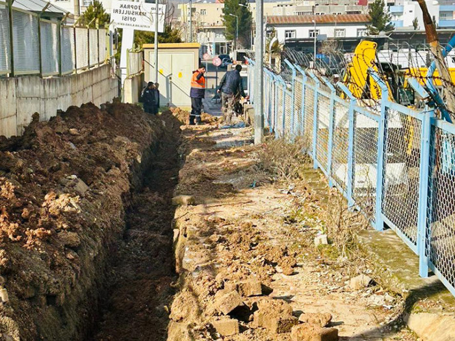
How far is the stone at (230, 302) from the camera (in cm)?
663.7
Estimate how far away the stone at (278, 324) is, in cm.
621.5
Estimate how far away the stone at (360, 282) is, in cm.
713.7
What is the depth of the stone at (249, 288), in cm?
711.3
